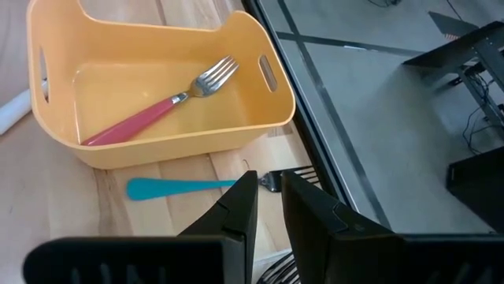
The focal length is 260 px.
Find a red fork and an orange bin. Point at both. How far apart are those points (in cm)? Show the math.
Red fork: at (157, 106), depth: about 26.0 cm
Orange bin: at (47, 126), depth: about 15.4 cm
Offset across the image: about 3.9 cm
Depth offset = 26.0 - 15.4 = 10.6 cm
Total distance = sqrt(offset across the image^2 + depth offset^2) = sqrt(3.9^2 + 10.6^2) = 11.3 cm
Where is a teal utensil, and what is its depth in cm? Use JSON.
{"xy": [177, 188], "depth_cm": 24.4}
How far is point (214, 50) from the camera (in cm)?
30.5
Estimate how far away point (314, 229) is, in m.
0.073
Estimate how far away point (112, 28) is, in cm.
23.7
